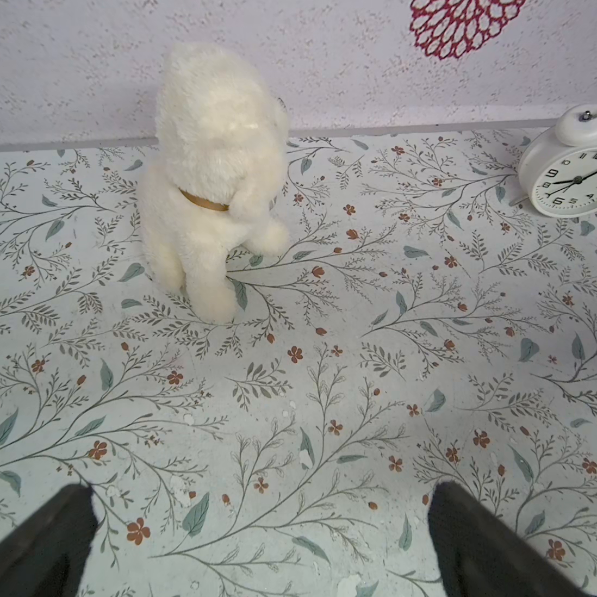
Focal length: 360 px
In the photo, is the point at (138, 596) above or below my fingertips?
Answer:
below
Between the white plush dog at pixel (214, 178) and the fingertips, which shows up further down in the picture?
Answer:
the fingertips
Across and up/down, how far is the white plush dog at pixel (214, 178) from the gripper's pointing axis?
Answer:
4.3 centimeters left and 3.8 centimeters up
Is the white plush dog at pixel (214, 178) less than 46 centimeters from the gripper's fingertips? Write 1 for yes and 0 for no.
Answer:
1
